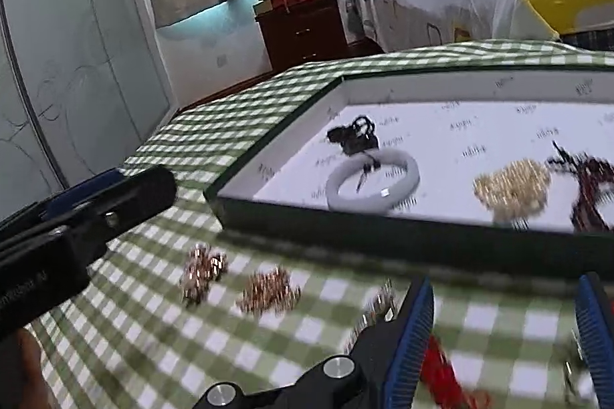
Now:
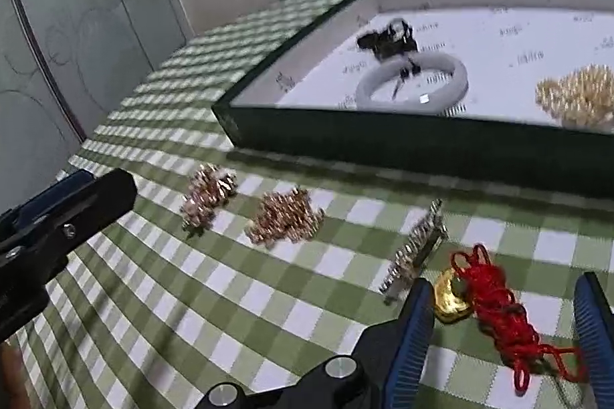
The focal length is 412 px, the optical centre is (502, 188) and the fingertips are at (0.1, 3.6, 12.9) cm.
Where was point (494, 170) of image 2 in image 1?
[436, 254]
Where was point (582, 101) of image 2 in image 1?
[508, 195]
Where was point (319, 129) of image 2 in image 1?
[295, 217]
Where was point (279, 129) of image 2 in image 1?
[261, 216]
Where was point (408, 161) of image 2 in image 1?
[367, 246]
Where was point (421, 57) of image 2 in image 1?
[380, 153]
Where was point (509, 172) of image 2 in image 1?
[448, 255]
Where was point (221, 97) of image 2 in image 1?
[210, 185]
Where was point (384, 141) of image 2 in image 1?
[348, 228]
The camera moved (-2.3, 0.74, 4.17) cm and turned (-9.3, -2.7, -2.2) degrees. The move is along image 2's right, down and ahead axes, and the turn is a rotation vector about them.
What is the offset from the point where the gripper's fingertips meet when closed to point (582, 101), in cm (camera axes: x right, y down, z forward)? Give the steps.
Match in image 1: (508, 195)
Lens distortion: small
Without the rotation = (508, 195) rotated by (9.3, 2.7, 2.2) degrees = (529, 128)
Shift in x = 529 - 582 = -53 px
Pixels from centre = 529 - 502 = 27 px
Depth = (focal length × move right - pixels from centre × move ahead) / shift = (412 × (-2.3) - 27 × 4.17) / (-53) = (-947.6 - 112.59) / (-53) = -1060.19 / (-53) = 20.0 cm
Right of the camera = (x - centre x) × depth / focal length = (582 - 502) × 20.0 / 412 = 3.9 cm
Down from the camera = (y - centre y) × depth / focal length = (101 - 188) × 20.0 / 412 = -4.2 cm
Offset = (right, down, depth) - fingertips = (3.9, -4.2, 20.0) - (0.1, 3.6, 12.9) = (3.8, -7.8, 7.1) cm
Would the fingertips close on that exact spot? no
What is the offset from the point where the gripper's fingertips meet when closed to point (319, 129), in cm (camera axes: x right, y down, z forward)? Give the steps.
Match in image 1: (295, 217)
Lens distortion: too large to triangulate
Depth ≈ 19.0 cm
Right of the camera ≈ -9.1 cm
Down from the camera ≈ -2.9 cm
Offset = (right, down, depth) - fingertips = (-9.1, -2.9, 19.0) - (0.1, 3.6, 12.9) = (-9.2, -6.5, 6.1) cm
Would the fingertips close on that exact spot? no
